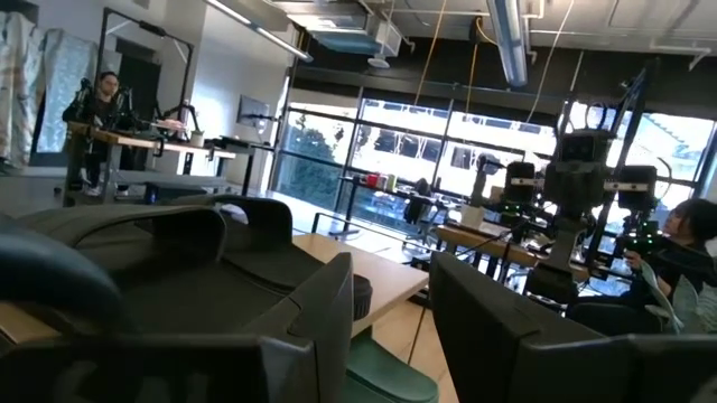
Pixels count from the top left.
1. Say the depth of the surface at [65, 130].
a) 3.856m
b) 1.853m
a
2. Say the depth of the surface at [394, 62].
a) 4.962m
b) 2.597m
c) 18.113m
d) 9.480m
a
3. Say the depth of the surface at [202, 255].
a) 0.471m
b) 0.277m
b
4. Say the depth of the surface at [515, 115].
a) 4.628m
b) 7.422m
a
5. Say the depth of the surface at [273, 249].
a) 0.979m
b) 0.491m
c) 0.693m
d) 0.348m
d
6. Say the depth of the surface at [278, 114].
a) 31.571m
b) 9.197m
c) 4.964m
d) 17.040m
c
